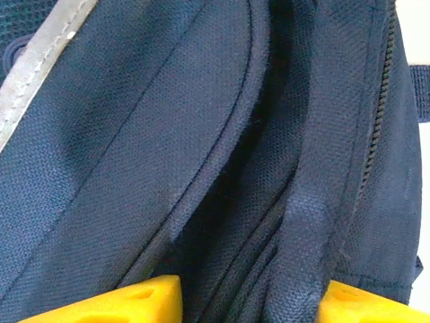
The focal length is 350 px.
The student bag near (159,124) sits 51 millimeters from the gripper's fingertips.
